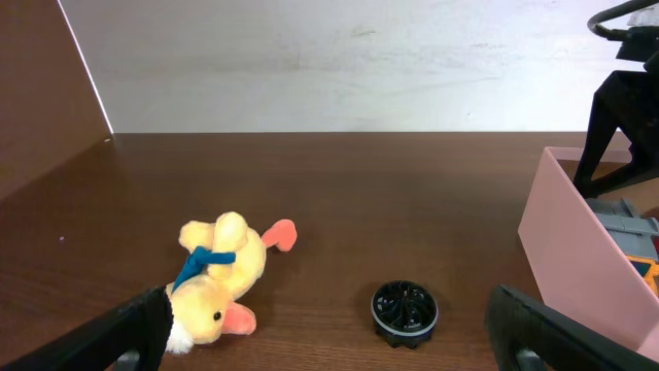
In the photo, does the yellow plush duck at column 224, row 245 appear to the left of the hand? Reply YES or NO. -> YES
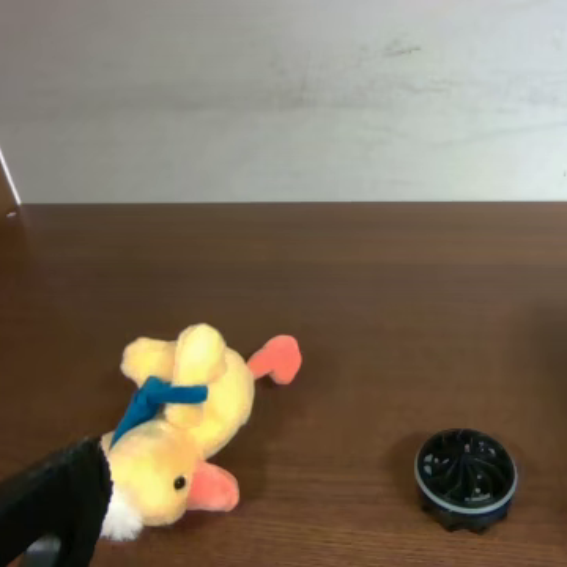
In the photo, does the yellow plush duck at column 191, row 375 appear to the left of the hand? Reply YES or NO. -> YES
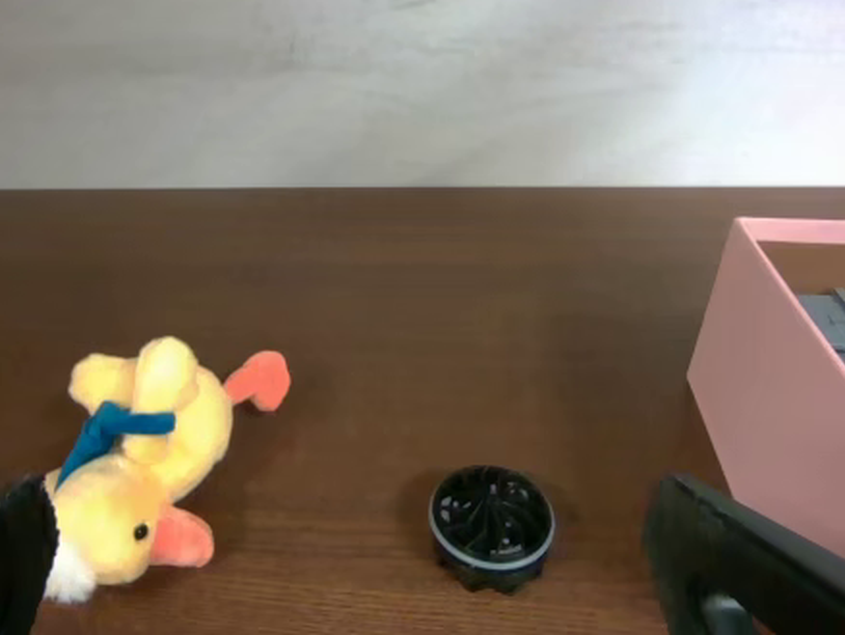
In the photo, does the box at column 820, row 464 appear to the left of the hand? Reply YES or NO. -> NO
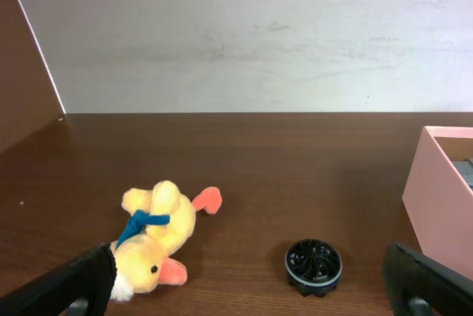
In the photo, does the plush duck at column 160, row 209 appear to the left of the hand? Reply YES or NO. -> YES
